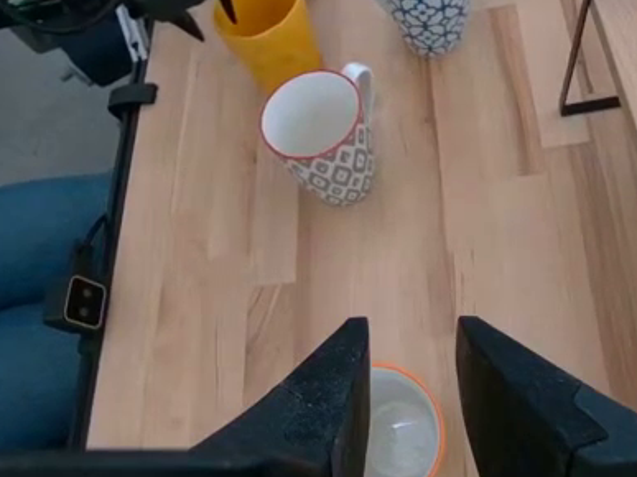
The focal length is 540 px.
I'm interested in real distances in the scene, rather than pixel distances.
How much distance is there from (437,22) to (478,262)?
230mm

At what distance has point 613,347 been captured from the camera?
390 millimetres

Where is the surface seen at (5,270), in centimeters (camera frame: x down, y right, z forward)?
(4.3, -41.3, 74.1)

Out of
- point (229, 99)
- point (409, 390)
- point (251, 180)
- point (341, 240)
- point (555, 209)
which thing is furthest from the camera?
point (229, 99)

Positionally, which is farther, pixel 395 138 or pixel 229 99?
pixel 229 99

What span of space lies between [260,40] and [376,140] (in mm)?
144

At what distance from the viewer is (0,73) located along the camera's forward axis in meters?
2.114

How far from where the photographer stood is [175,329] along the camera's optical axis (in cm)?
51.0

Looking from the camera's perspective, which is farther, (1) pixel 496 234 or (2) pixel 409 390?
(1) pixel 496 234

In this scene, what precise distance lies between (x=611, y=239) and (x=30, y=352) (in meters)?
0.652

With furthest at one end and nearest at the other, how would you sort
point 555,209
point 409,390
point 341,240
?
1. point 341,240
2. point 555,209
3. point 409,390

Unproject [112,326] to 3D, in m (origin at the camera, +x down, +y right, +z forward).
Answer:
(0.085, -0.197, 0.531)

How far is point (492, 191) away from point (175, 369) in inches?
12.97

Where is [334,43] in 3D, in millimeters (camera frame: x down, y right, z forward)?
(-216, 19, 592)

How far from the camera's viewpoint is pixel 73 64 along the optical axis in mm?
1212

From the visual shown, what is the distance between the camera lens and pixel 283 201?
1.739 feet

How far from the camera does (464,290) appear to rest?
442 millimetres

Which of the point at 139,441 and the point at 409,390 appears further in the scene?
the point at 139,441

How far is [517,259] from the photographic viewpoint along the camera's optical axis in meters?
0.439

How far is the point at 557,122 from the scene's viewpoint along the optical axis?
47.7 centimetres

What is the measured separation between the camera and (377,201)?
500mm

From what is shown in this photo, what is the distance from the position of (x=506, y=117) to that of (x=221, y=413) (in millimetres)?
374

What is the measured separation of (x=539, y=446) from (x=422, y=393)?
27.8 cm
